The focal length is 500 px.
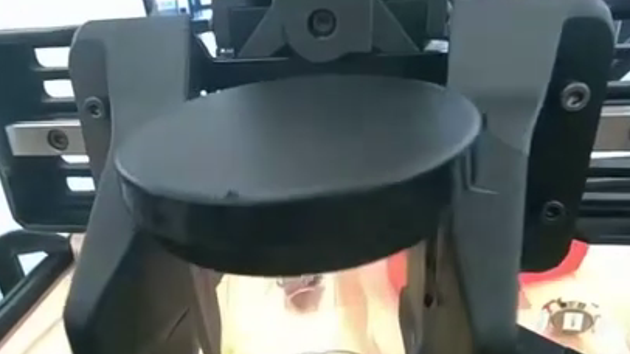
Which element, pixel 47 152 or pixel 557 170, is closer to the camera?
pixel 557 170

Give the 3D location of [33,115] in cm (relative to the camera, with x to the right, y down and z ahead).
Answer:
(-7.9, -1.7, 13.5)

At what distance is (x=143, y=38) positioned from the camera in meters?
0.106

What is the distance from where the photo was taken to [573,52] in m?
0.102

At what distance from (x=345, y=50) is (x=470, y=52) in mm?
37

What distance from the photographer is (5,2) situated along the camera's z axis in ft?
1.377

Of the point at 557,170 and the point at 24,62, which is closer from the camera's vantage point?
the point at 557,170

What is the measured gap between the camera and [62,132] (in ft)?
0.426

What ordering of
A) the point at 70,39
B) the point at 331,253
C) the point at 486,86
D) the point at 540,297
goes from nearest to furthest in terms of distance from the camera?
the point at 331,253 < the point at 486,86 < the point at 70,39 < the point at 540,297

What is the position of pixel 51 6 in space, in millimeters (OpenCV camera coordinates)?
(-233, -150, 435)

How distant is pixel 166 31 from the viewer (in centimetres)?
10.6

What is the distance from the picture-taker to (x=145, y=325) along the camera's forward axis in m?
0.068

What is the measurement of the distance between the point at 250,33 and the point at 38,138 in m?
0.064

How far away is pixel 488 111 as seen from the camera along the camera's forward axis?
9.2 cm

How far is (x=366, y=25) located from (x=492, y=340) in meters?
0.084

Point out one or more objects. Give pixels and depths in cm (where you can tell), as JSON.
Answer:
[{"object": "black lid", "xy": [295, 166], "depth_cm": 6.5}, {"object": "clear jar", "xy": [303, 329]}]

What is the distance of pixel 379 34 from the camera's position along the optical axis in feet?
0.416
